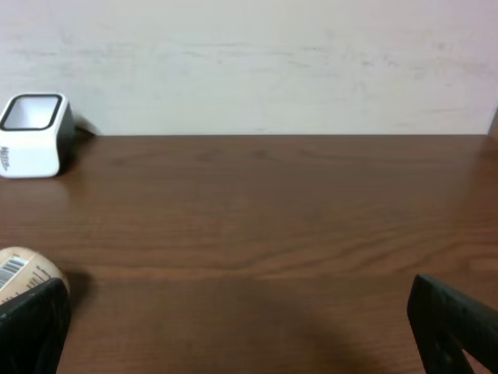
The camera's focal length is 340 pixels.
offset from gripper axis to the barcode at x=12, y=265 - 15.7 cm to the left, then 7.8 cm down
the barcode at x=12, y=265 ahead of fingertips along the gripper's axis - 11.8 cm
